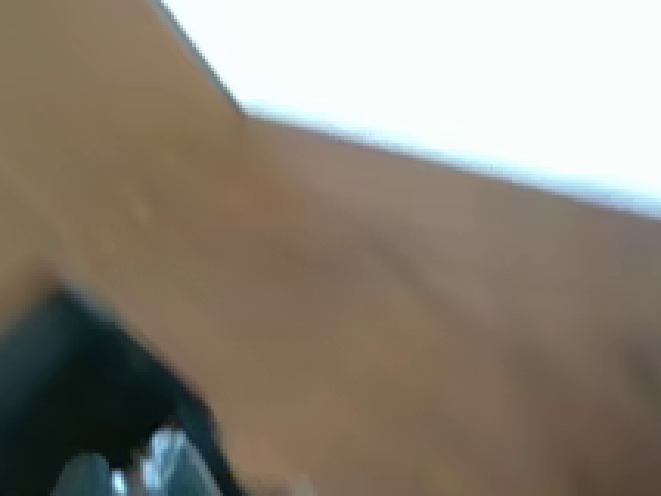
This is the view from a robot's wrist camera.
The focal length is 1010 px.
| depth at the spot at pixel x=603, y=398 | 63 cm |
| direct distance the spot at pixel x=426, y=376–the spot at pixel x=395, y=17 | 24 cm |
| estimated depth of the spot at pixel x=187, y=184 | 99 cm |
| the spot at pixel x=628, y=230 camera distance | 70 cm |
| viewer distance to the spot at pixel x=426, y=376 | 69 cm |
